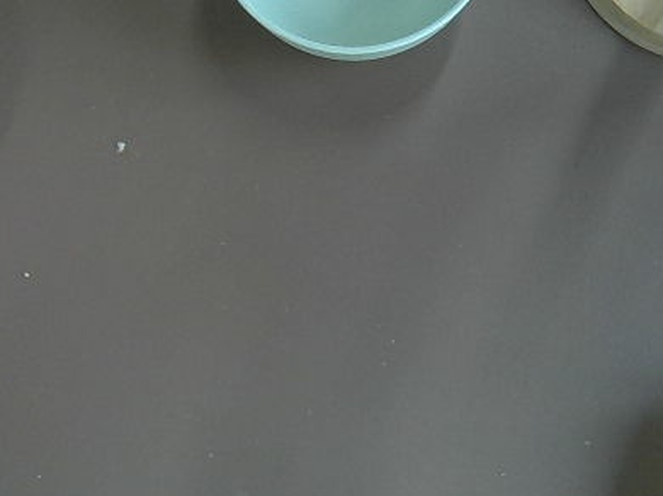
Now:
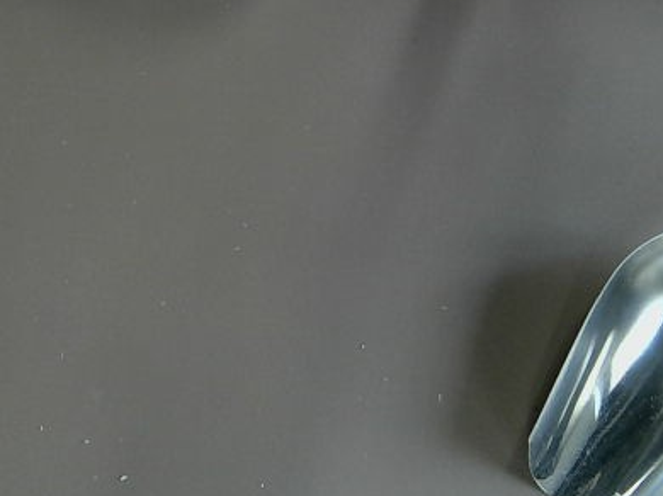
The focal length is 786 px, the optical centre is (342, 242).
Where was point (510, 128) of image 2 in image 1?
out of view
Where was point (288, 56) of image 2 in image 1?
[445, 172]
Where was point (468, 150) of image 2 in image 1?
[622, 281]
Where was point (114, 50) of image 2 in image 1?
[274, 154]
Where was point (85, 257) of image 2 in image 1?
[237, 360]
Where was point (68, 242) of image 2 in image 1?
[221, 343]
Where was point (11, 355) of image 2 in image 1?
[162, 450]
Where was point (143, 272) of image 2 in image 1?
[291, 380]
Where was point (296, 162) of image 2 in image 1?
[447, 280]
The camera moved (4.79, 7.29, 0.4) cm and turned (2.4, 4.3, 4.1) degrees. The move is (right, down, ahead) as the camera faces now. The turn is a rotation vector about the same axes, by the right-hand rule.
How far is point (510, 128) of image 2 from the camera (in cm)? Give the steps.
In image 1: out of view, so can't triangulate
Depth by eye ≈ 39.5 cm
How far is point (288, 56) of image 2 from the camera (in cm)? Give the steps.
In image 1: (445, 172)
Lens distortion: small
Corrected for the turn = (445, 172) rotated by (-2.4, -4.3, -4.1) degrees = (381, 200)
Disparity in y = 200 − 56 = 144 px
Pixels from centre = 200 − 242 = -42 px
Depth = (focal length × move down − pixels from centre × move ahead) / disparity = (786 × 7.29 − (-42) × 0.4) / 144 = (5729.94 − (-16.8)) / 144 = 5746.74 / 144 = 39.9 cm
